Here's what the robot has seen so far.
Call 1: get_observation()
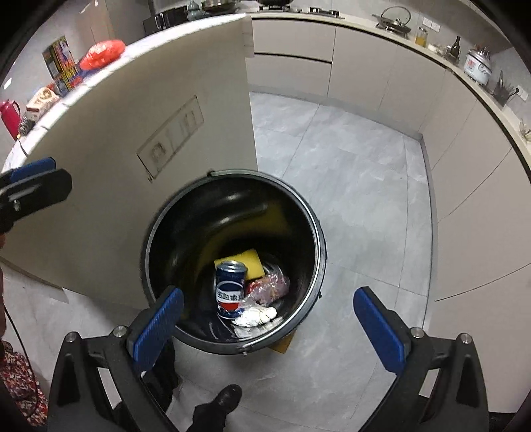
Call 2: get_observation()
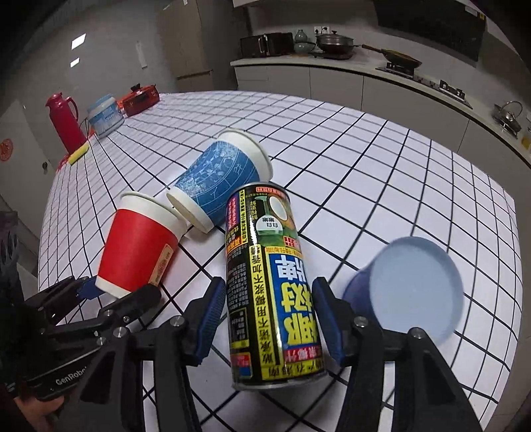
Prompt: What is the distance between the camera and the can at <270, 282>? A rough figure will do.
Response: roughly 10cm

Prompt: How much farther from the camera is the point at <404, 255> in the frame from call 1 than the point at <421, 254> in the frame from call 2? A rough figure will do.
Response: 79cm

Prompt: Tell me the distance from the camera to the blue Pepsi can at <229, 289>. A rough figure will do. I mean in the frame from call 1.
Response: roughly 38cm

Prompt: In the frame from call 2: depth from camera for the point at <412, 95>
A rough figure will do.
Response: roughly 83cm

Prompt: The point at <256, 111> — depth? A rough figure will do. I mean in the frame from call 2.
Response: roughly 36cm

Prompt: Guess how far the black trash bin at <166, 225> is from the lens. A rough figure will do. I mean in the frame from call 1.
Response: roughly 28cm

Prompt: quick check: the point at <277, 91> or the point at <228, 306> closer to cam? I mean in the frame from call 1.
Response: the point at <228, 306>

